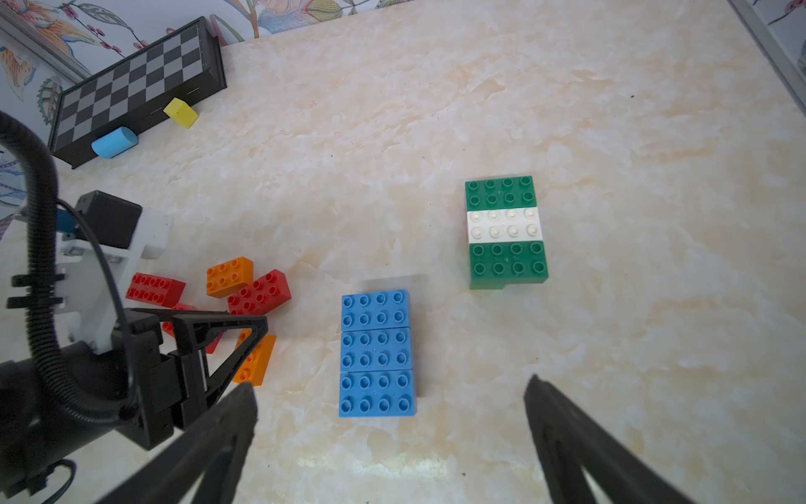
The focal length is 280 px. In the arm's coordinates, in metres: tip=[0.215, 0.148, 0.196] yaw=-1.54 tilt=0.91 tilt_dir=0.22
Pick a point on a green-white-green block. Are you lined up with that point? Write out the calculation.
Green-white-green block: pixel (506, 231)
Where the gripper would land, going straight down: (441, 390)
Error right in the image ≈ 0.070 m
Error up in the image ≈ 0.128 m
Image right, in the arm's axes = (cos(yaw), sin(yaw)) = (cos(-1.54), sin(-1.54)) = (0.031, -1.000)
Image up, in the arm's axes = (-sin(yaw), cos(yaw)) = (1.000, 0.031)
Move = error right × image right + error up × image up = 0.070 × (0.031, -1.000) + 0.128 × (1.000, 0.031) = (0.130, -0.066) m
New position = tip + move = (0.215, 0.148) + (0.130, -0.066) = (0.345, 0.082) m
Length of the move = √(0.130² + (-0.066)²) = 0.146 m
Lined up (within 0.02 m)? 0.146 ≥ 0.02, so no
